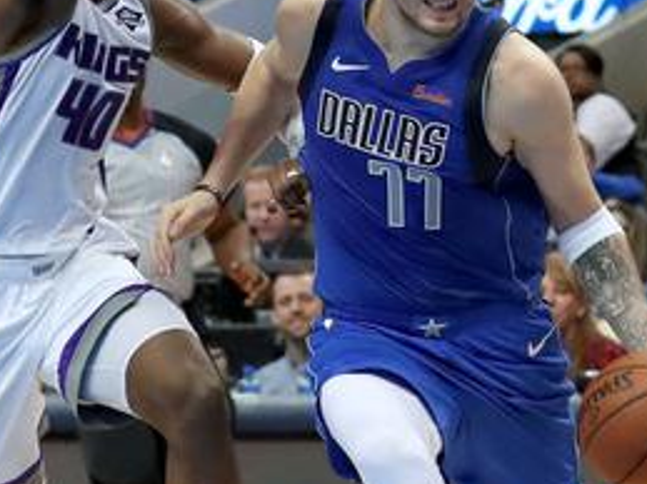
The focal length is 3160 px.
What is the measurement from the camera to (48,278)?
717cm

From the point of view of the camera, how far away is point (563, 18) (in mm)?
16841

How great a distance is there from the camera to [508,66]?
691cm

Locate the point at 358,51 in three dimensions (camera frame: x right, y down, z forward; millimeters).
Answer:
(78, -428, 7083)

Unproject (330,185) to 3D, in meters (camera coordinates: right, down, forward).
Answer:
(0.02, -0.13, 7.15)

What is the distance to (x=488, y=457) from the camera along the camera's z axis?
7089mm

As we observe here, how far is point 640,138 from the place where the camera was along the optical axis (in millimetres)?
15992

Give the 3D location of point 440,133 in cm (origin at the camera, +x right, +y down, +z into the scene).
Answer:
(26, -24, 694)

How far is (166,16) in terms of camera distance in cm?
757

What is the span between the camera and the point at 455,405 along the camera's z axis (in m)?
7.01

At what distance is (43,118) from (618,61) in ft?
30.9

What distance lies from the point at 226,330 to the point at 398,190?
5850 millimetres

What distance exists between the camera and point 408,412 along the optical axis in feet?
22.5

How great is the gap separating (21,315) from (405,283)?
2.86ft

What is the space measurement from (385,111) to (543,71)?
36 centimetres

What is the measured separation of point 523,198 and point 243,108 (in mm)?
742

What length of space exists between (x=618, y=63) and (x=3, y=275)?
9.46m

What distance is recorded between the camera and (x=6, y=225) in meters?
7.19
